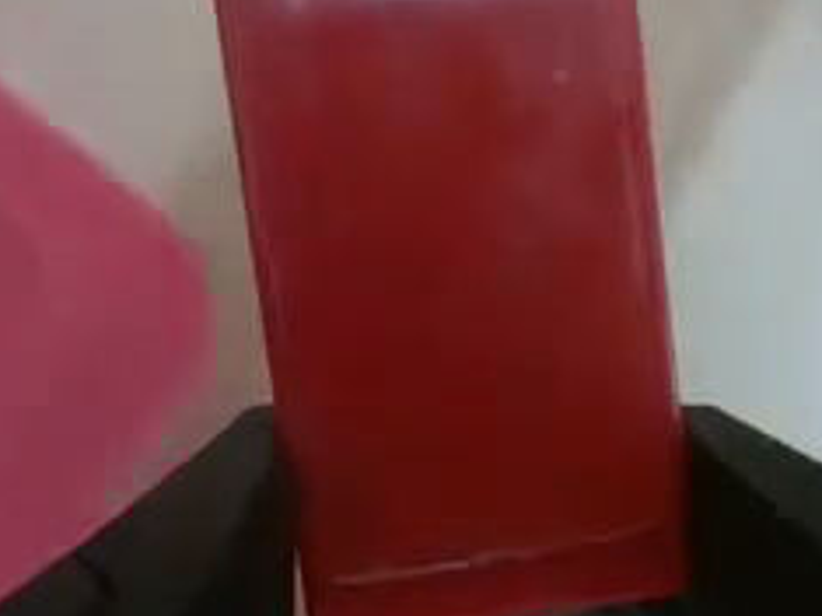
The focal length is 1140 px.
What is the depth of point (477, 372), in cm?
9.8
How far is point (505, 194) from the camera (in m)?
0.097
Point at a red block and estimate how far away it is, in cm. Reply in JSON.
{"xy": [428, 12], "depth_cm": 9.6}
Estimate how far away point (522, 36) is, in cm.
9.6
